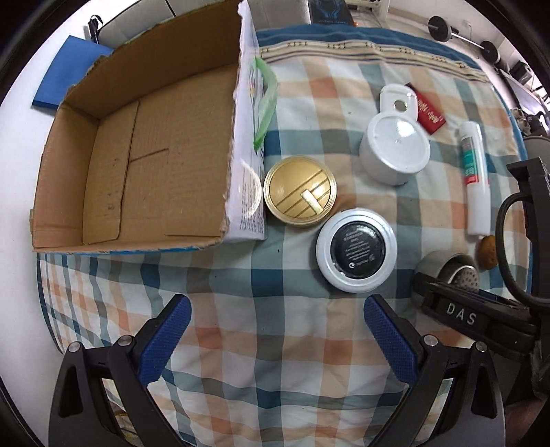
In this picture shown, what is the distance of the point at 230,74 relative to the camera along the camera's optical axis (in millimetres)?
196

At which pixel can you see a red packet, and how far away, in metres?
(428, 111), 0.157 metres

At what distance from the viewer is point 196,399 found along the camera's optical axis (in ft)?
0.587

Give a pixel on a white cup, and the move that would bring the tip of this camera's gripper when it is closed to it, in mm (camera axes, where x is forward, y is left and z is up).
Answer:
(395, 148), offset (14, -100, 106)

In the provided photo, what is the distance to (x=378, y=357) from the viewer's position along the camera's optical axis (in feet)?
0.517

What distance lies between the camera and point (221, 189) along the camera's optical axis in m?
0.188

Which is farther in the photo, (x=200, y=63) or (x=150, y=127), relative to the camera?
(x=150, y=127)

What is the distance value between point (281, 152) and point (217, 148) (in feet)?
0.214

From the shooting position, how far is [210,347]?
0.181 meters

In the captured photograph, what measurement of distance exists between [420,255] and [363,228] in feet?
0.211

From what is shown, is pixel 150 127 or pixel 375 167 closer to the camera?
pixel 375 167

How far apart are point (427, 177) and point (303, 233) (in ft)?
0.449

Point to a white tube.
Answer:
(476,175)

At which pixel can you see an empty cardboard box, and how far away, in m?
[138,148], 0.210 m

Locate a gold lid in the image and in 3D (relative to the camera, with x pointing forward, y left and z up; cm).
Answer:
[299,195], at (17.3, -2.0, 3.2)

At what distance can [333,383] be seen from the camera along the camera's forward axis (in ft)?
0.530

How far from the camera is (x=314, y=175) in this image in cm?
17.3

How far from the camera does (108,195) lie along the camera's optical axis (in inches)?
8.41

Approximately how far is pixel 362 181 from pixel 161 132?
0.759ft

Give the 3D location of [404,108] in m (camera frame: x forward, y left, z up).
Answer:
(0.163, -0.137, 0.133)

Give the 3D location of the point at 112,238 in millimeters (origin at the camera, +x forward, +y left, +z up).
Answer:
(207, 207, -6)

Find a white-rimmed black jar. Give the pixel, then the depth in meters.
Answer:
(356, 250), 0.166 meters
